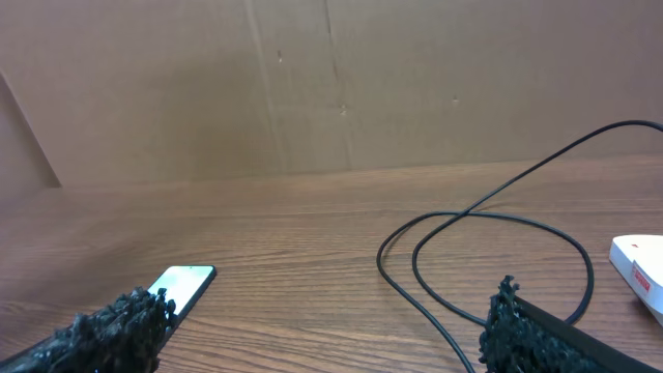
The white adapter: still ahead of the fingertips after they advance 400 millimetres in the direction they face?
no
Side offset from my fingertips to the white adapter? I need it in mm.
right 292
